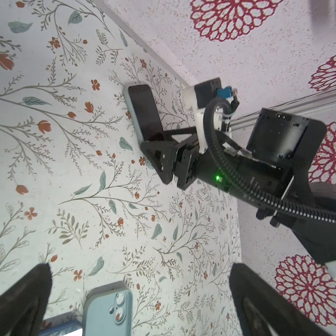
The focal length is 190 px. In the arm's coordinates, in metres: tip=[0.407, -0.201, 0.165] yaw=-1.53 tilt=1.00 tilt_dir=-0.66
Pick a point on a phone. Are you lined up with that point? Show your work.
Phone: at (143, 110)
Spot straight below the gripper: (32, 243)
Gap right in the picture ≈ 0.164 m
Gap up in the picture ≈ 0.208 m
Picture right, in the arm's axes = (cos(yaw), sin(yaw)) = (cos(-1.53), sin(-1.53)) = (0.041, -0.999)
Picture up, in the arm's axes = (-sin(yaw), cos(yaw)) = (0.999, 0.041)
Move = gap right × picture right + gap up × picture up = 0.164 × (0.041, -0.999) + 0.208 × (0.999, 0.041) = (0.215, -0.155) m
Goal = tip + move = (0.407, -0.201) + (0.215, -0.155) = (0.622, -0.356) m
Length of the move = √(0.215² + (-0.155)²) = 0.265 m
Lined up (within 0.02 m)? 0.265 ≥ 0.02, so no
